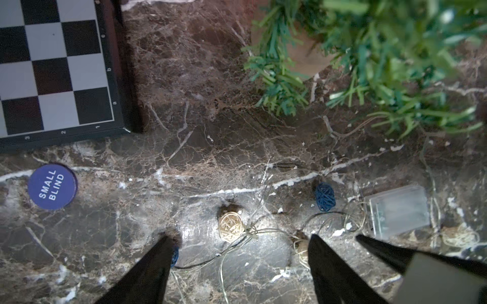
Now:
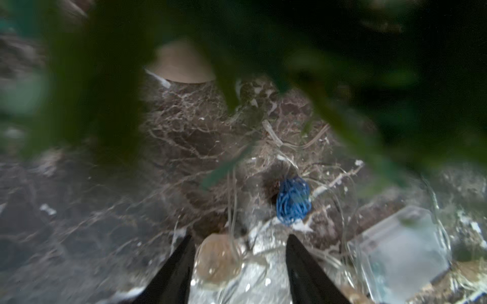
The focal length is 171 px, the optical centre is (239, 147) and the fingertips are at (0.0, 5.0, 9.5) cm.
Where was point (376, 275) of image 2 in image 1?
[380, 217]
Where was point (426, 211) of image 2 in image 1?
[422, 188]
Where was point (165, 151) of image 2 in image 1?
[268, 119]
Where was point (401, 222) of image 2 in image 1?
[403, 190]
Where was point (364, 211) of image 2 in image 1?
[379, 180]
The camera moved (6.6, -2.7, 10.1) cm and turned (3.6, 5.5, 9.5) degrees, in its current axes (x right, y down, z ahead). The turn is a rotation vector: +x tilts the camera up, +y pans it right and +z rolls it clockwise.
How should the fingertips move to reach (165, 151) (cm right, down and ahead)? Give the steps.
Match in image 1: (268, 119)
Lens distortion: small
With the camera's turn undone = (268, 119) rotated by (-3.6, -5.5, -9.5) degrees = (247, 127)
Disparity in x = 247 - 165 = 82 px
Pixels from centre = 247 - 239 = 8 px
Depth = (focal length * move right - pixels from centre * move ahead) / disparity = (171 * 6.6 - 8 * 10.1) / 82 = (1128.6 - 80.8) / 82 = 1047.8 / 82 = 12.8 cm
Right of the camera = (x - centre x) * depth / focal length = (165 - 239) * 12.8 / 171 = -5.5 cm
Down from the camera = (y - centre y) * depth / focal length = (151 - 147) * 12.8 / 171 = 0.3 cm
Offset = (right, down, depth) - fingertips = (-5.5, 0.3, 12.8) - (0.0, 5.0, 9.5) = (-5.5, -4.7, 3.3) cm
Between the fingers? no
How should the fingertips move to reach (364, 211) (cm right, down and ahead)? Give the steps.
Match in image 1: (379, 180)
Lens distortion: small
With the camera's turn undone = (379, 180) rotated by (-3.6, -5.5, -9.5) degrees = (359, 168)
Disparity in y = 168 - 211 = -43 px
Pixels from centre = 168 - 147 = 21 px
Depth = (focal length * move down - pixels from centre * move ahead) / disparity = (171 * (-2.7) - 21 * 10.1) / (-43) = (-461.7 - 212.1) / (-43) = -673.8 / (-43) = 15.7 cm
Right of the camera ≈ 11.5 cm
Down from the camera ≈ 5.5 cm
Offset = (right, down, depth) - fingertips = (11.5, 5.5, 15.7) - (0.0, 5.0, 9.5) = (11.5, 0.5, 6.2) cm
Between the fingers? no
